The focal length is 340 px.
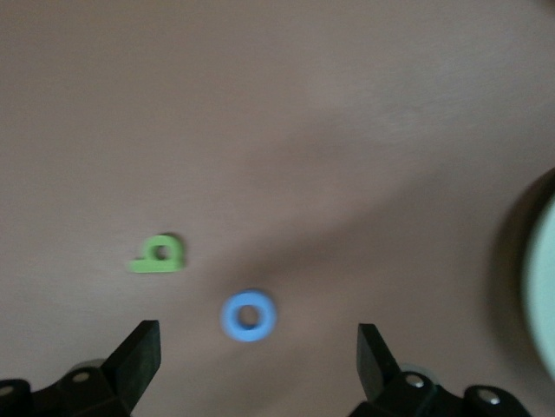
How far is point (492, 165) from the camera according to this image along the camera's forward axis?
23.0cm

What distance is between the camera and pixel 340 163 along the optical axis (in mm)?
227

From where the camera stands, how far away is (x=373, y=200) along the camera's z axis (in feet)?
0.75

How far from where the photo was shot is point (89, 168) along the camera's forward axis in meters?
0.22

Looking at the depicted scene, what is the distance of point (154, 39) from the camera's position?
0.723ft

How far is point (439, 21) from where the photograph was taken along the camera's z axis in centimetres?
22.7

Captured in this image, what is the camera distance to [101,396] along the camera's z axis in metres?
0.09

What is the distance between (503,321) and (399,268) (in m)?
0.08

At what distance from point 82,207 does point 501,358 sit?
0.31 metres

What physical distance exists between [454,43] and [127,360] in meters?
0.27

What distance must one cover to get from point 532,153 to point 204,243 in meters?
0.23

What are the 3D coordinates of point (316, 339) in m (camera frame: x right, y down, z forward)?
(0.025, 0.087, 0.229)

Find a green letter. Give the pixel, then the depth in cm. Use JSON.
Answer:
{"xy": [158, 254], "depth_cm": 22.2}

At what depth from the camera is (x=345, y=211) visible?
0.748 ft

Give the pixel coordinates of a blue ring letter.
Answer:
(250,314)

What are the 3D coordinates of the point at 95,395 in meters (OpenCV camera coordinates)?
(-0.052, 0.051, 0.094)
